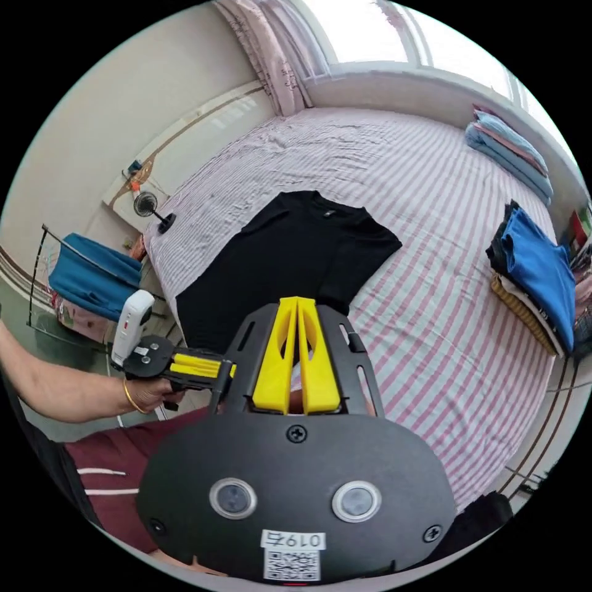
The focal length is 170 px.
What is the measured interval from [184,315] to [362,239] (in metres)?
0.666

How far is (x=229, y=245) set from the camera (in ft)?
2.060

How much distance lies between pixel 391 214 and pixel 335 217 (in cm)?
18.1

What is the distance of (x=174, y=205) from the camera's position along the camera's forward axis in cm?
108.7

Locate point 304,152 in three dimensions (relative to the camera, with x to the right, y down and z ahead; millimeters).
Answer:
(36, -823, 756)

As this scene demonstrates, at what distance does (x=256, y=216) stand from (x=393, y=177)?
0.559 meters

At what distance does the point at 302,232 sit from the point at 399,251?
29.8 centimetres

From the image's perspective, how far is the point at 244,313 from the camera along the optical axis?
48.5 cm

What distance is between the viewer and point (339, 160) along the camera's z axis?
626 mm

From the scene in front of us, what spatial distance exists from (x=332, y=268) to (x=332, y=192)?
1.100 feet

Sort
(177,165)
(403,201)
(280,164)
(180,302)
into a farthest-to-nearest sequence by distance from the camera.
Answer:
(177,165) > (280,164) > (180,302) > (403,201)

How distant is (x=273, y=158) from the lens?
0.843 meters

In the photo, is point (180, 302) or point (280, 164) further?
point (280, 164)

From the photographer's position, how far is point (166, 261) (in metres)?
0.805

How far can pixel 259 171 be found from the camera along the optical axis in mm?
819

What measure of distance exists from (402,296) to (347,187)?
44.5 cm

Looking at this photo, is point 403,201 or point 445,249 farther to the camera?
point 403,201

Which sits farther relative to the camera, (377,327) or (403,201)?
(403,201)

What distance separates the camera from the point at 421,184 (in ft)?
1.473

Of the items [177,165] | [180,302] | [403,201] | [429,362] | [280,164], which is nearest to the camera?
[429,362]

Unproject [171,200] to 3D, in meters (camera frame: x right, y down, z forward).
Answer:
(-1.149, -0.890, 1.147)

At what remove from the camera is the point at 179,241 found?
832 millimetres

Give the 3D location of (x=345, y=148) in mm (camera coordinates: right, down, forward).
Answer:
(238, -762, 652)
